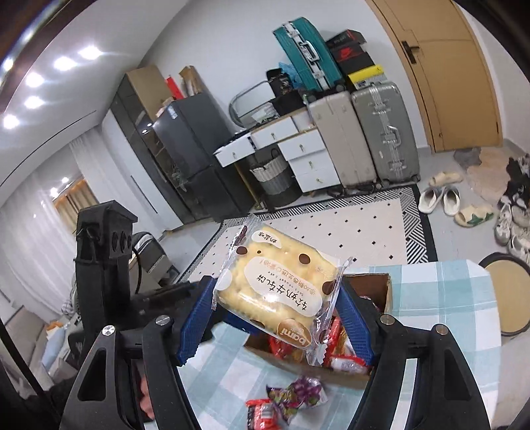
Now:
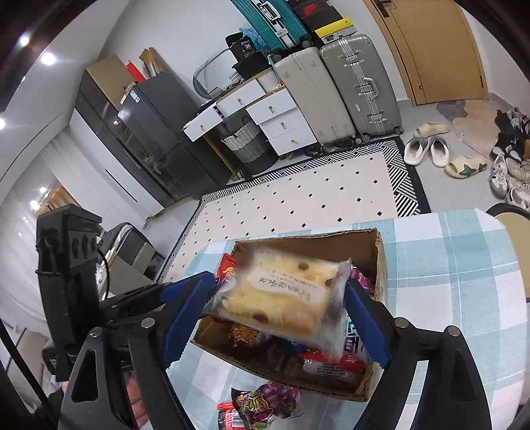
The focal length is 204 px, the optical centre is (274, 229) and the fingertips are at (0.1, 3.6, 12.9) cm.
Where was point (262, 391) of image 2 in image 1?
[293, 386]
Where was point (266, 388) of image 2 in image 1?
[296, 384]
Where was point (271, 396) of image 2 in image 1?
[299, 391]
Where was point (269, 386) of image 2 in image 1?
[298, 383]
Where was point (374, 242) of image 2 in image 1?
[386, 283]
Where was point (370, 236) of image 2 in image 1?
[383, 278]
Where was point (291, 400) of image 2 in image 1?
[314, 395]
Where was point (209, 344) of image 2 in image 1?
[253, 344]
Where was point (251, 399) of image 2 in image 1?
[285, 392]
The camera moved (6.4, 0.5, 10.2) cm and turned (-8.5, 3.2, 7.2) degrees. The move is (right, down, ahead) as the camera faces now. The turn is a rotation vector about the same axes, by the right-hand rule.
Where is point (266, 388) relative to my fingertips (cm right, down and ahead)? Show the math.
Same point in image 1: (296, 384)
Lens distortion: too large to triangulate
Estimated depth ≈ 21.3 cm
Right of the camera ≈ -1.0 cm
Down from the camera ≈ 21.5 cm
From the fingertips = (right, down, depth) - fingertips = (-1.0, 21.5, 21.3) - (0.1, 3.6, 12.9) = (-1.1, 17.9, 8.4) cm
Between the fingers? no
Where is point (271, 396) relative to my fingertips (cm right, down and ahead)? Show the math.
Same point in image 1: (299, 391)
Lens distortion: noticeable, but triangulation still works here
With the camera's turn undone = (299, 391) rotated by (8.5, -3.2, -7.2) degrees = (302, 343)
Parallax in y = 343 - 396 = -53 px
Pixels from centre = 343 - 229 = 114 px
Depth = (focal length · move down - pixels from centre · move ahead) / parallax = (204 · 0.5 - 114 · 10.2) / (-53) = (102 - 1162.8) / (-53) = -1060.8 / (-53) = 20.0 cm
Right of the camera ≈ -0.4 cm
Down from the camera ≈ 21.9 cm
From the fingertips = (right, down, depth) - fingertips = (-0.4, 21.9, 20.0) - (0.1, 3.6, 12.9) = (-0.5, 18.3, 7.1) cm
Between the fingers? no
